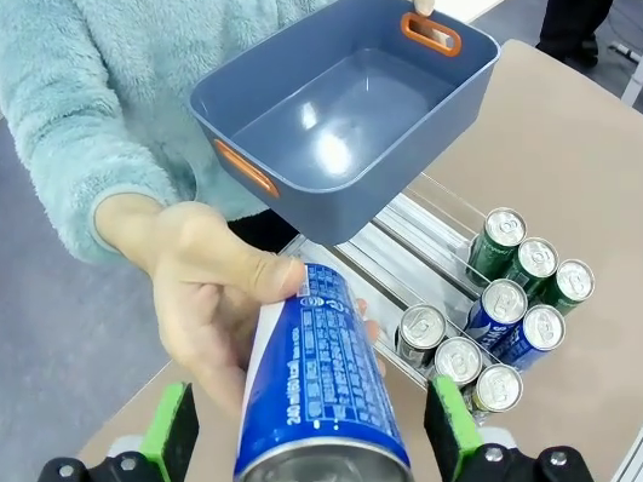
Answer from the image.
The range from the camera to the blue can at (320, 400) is 4 in.
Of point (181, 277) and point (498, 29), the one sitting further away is point (498, 29).
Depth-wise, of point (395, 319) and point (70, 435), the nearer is point (395, 319).
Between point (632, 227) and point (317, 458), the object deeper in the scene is point (632, 227).
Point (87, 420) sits 55 in from the camera.
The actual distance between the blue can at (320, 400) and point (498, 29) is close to 109 in.
